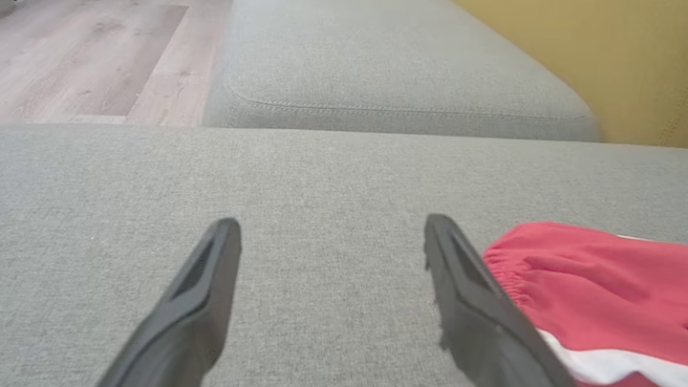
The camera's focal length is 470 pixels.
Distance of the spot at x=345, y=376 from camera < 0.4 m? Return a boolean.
true
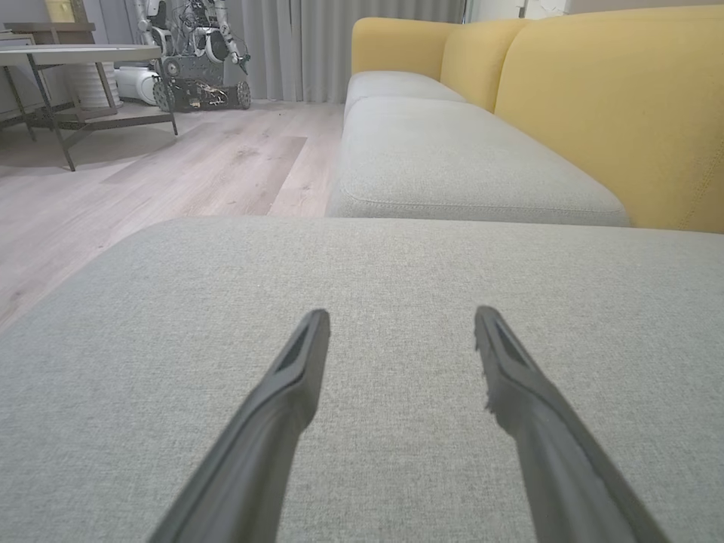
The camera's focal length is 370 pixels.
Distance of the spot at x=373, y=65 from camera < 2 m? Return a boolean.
false
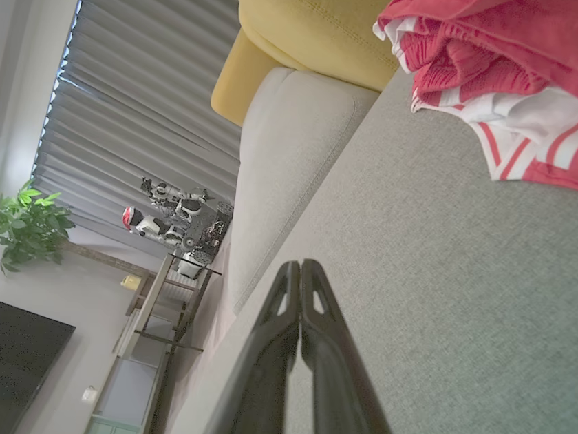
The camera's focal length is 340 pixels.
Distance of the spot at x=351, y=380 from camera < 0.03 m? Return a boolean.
false
